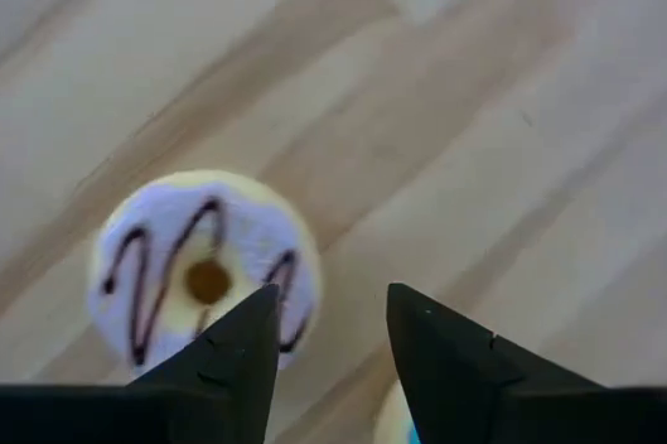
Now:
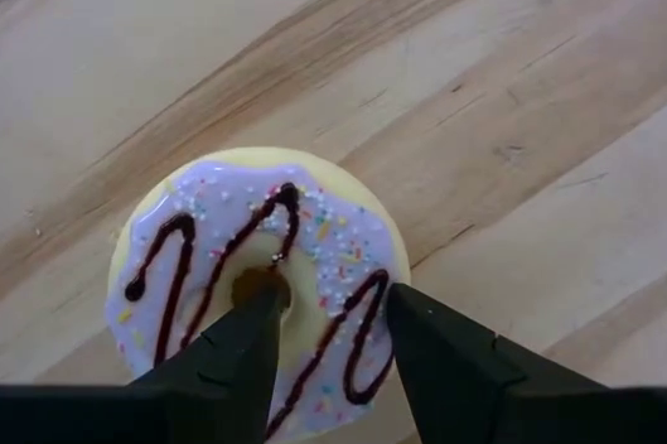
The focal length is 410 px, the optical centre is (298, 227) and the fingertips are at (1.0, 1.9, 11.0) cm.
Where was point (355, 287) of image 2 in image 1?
[271, 265]
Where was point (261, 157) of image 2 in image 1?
[192, 178]
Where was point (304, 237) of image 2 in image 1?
[231, 233]
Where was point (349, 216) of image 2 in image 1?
[263, 214]
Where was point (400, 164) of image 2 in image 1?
[305, 168]
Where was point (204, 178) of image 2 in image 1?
[152, 198]
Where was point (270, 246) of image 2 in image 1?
[207, 243]
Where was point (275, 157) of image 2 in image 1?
[201, 177]
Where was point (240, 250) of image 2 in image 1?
[185, 248]
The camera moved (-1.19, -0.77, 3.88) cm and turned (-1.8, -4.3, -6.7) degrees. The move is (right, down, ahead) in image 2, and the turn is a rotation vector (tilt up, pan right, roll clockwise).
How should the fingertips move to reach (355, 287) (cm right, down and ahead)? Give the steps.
Same point in image 1: (271, 265)
Lens distortion: small
Without the rotation = (271, 265) rotated by (1.8, 4.3, 6.7) degrees = (298, 250)
Shift in x = 298 - 355 = -57 px
Pixels from centre = 298 - 298 = 0 px
Depth = (focal length × move right - pixels from centre × move ahead) / shift = (410 × (-1.19) - 0 × 3.88) / (-57) = (-487.9 - 0) / (-57) = -487.9 / (-57) = 8.6 cm
Right of the camera = (x - centre x) × depth / focal length = (355 - 298) × 8.6 / 410 = 1.2 cm
Down from the camera = (y - centre y) × depth / focal length = (287 - 227) × 8.6 / 410 = 1.3 cm
Offset = (right, down, depth) - fingertips = (1.2, 1.3, 8.6) - (1.0, 1.9, 11.0) = (0.2, -0.6, -2.4) cm
Between the fingers? maybe
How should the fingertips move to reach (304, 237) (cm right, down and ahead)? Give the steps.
Same point in image 1: (231, 233)
Lens distortion: small
Without the rotation = (231, 233) rotated by (1.8, 4.3, 6.7) degrees = (263, 214)
Shift in x = 263 - 304 = -41 px
Pixels from centre = 263 - 298 = -35 px
Depth = (focal length × move right - pixels from centre × move ahead) / shift = (410 × (-1.19) - (-35) × 3.88) / (-41) = (-487.9 - (-135.8)) / (-41) = -352.1 / (-41) = 8.6 cm
Right of the camera = (x - centre x) × depth / focal length = (304 - 298) × 8.6 / 410 = 0.1 cm
Down from the camera = (y - centre y) × depth / focal length = (237 - 227) × 8.6 / 410 = 0.2 cm
Offset = (right, down, depth) - fingertips = (0.1, 0.2, 8.6) - (1.0, 1.9, 11.0) = (-0.9, -1.7, -2.4) cm
Between the fingers? no
